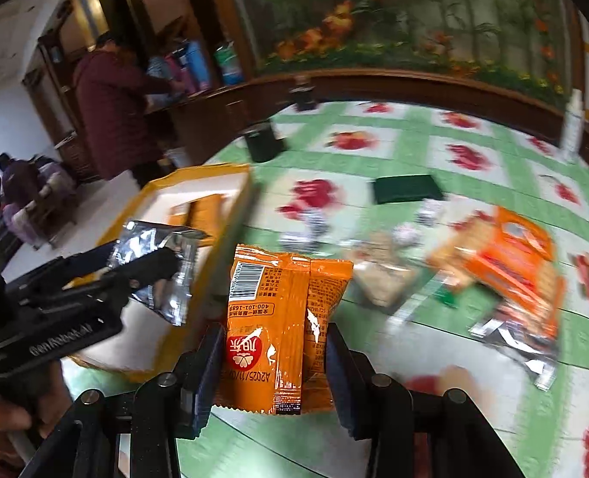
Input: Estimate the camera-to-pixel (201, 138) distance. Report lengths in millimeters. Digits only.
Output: 1586
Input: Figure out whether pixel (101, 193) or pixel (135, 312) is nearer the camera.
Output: pixel (135, 312)
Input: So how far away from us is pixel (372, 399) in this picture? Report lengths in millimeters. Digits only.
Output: 67
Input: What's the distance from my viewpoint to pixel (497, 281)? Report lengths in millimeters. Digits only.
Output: 168
